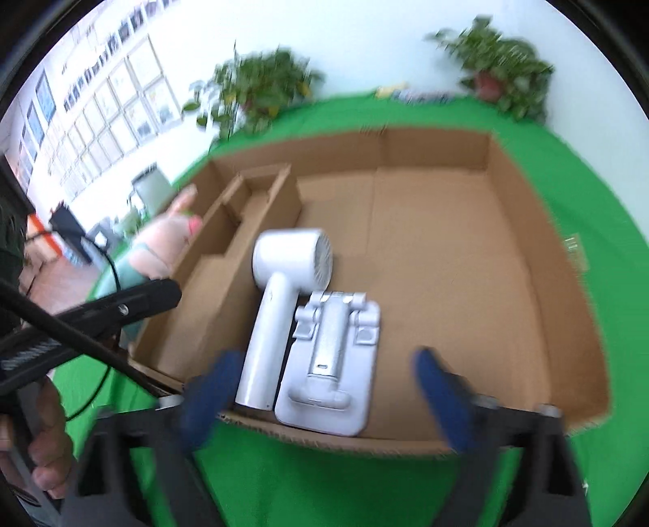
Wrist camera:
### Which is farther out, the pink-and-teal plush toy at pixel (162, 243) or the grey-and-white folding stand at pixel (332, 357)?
pink-and-teal plush toy

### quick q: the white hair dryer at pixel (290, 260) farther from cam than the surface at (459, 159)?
no

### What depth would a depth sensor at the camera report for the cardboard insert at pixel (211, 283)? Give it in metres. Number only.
0.212

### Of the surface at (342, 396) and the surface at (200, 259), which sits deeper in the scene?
surface at (200, 259)

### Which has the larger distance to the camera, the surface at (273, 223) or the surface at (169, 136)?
surface at (169, 136)

